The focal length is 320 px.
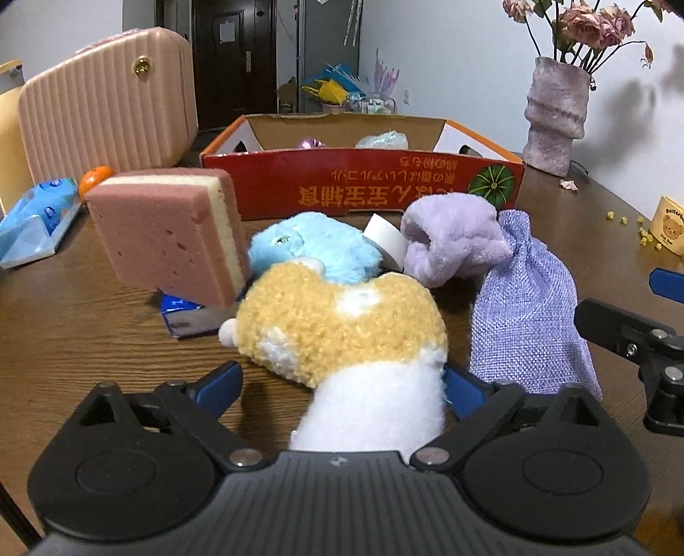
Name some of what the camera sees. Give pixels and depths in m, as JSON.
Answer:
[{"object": "pink-and-cream sponge", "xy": [171, 231], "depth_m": 0.138}, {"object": "red cardboard box", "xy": [364, 188], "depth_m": 0.290}, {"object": "purple plush", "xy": [453, 235], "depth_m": 0.169}, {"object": "yellow-and-white plush toy", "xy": [342, 329], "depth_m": 0.122}, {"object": "pink suitcase", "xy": [107, 102], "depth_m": 0.308}, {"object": "wooden table", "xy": [86, 325], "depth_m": 0.185}]

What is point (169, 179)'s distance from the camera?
13.2 centimetres

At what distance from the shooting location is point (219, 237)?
0.475ft

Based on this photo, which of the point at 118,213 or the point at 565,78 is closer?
the point at 118,213

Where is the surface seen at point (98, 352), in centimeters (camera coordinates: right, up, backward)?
(-16.3, -4.5, -16.8)

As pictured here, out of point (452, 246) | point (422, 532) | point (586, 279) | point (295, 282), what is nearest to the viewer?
point (422, 532)

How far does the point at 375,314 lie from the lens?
124 mm

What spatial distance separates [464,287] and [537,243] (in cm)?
6.8

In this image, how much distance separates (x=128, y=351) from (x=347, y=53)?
307.1 cm

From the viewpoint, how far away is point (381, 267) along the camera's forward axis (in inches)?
9.11

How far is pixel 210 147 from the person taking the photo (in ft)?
0.891

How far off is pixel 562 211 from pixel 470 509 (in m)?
0.466

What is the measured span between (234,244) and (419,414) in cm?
11.7

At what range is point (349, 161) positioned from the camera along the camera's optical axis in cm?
26.9

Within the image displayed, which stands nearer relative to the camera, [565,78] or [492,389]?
[492,389]

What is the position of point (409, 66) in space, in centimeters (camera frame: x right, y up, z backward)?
(40.5, 128.2, -151.6)

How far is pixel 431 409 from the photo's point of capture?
105 millimetres

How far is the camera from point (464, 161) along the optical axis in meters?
0.277
